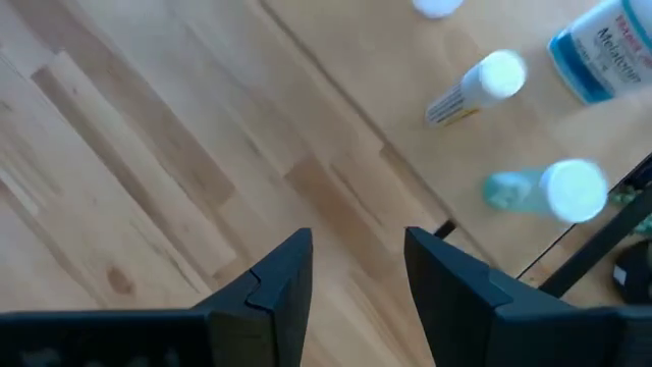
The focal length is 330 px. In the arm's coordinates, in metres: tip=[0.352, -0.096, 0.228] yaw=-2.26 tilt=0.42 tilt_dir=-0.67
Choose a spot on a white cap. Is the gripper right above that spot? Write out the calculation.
White cap: pixel (574, 181)
Spot straight below the gripper: (345, 216)
Gap right in the picture: about 0.092 m
Gap up in the picture: about 0.022 m
Picture right, in the arm's axes = (cos(yaw), sin(yaw)) = (cos(-2.26), sin(-2.26)) = (-0.636, -0.772)
Picture up, in the arm's axes = (-sin(yaw), cos(yaw)) = (0.772, -0.636)
Move = gap right * picture right + gap up * picture up = 0.092 * (-0.636, -0.772) + 0.022 * (0.772, -0.636) = (-0.042, -0.085) m
Goal = tip + move = (0.352, -0.096) + (-0.042, -0.085) = (0.310, -0.181) m
Distance to move = sqrt((-0.042)^2 + (-0.085)^2) = 0.095 m
Lined up (within 0.02 m)? 0.095 >= 0.02, so no
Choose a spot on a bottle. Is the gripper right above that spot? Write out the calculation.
Bottle: pixel (492, 82)
Spot straight below the gripper: (345, 216)
Gap right in the picture: about 0.051 m
Gap up in the picture: about 0.059 m
Picture right, in the arm's axes = (cos(yaw), sin(yaw)) = (cos(-2.26), sin(-2.26)) = (-0.636, -0.772)
Picture up, in the arm's axes = (-sin(yaw), cos(yaw)) = (0.772, -0.636)
Move = gap right * picture right + gap up * picture up = 0.051 * (-0.636, -0.772) + 0.059 * (0.772, -0.636) = (0.013, -0.077) m
Goal = tip + move = (0.352, -0.096) + (0.013, -0.077) = (0.365, -0.173) m
Distance to move = sqrt(0.013^2 + (-0.077)^2) = 0.078 m
Lined up (within 0.02 m)? 0.078 >= 0.02, so no
